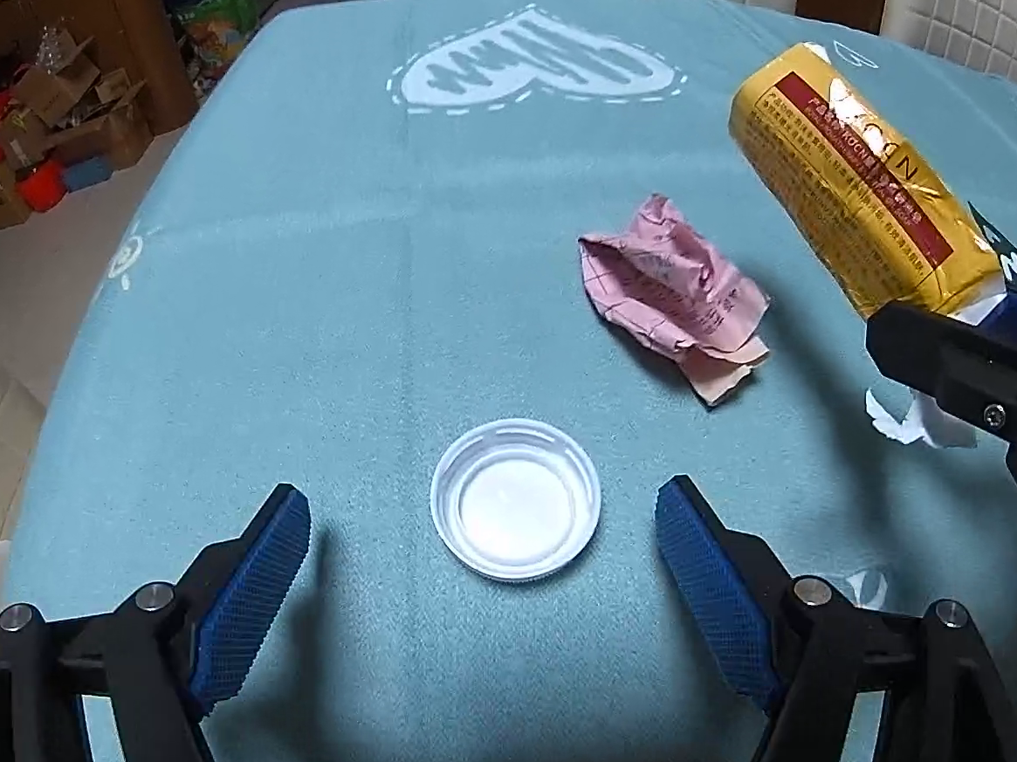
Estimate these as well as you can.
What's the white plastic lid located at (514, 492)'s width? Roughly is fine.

4 centimetres

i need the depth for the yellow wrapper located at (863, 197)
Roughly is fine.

9 centimetres

